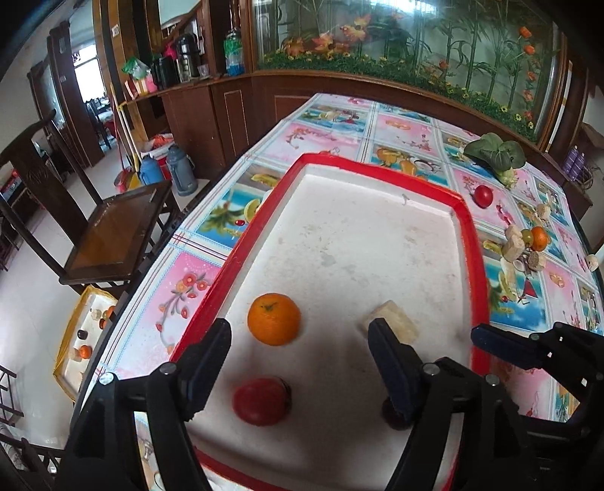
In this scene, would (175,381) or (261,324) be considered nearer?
(175,381)

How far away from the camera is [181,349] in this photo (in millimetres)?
124

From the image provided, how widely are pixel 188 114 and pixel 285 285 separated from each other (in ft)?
4.722

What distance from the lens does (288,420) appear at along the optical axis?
120mm

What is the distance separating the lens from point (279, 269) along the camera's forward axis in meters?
0.188

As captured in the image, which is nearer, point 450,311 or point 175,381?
point 175,381

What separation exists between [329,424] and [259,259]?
13.8 centimetres

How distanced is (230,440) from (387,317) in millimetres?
130

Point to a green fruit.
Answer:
(526, 236)

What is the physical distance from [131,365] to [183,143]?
157.4 centimetres

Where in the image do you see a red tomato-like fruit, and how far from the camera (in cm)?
(261, 401), 10.5 cm

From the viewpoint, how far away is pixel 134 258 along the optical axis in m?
0.512

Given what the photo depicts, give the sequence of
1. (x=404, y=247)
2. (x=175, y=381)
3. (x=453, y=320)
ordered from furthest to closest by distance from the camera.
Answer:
(x=404, y=247), (x=453, y=320), (x=175, y=381)

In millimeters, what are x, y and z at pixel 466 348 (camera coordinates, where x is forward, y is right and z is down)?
(137, 131, 69)

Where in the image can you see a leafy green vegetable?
(495,152)

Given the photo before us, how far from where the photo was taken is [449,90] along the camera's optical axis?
2.445 ft

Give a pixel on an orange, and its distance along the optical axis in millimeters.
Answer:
(274, 319), 135 millimeters

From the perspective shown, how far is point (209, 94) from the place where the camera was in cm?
96.0

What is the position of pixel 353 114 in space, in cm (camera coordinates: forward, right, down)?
(40.2, 11.4, -30.2)

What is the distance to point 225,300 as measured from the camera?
16.3cm

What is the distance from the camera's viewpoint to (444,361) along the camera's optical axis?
76 millimetres
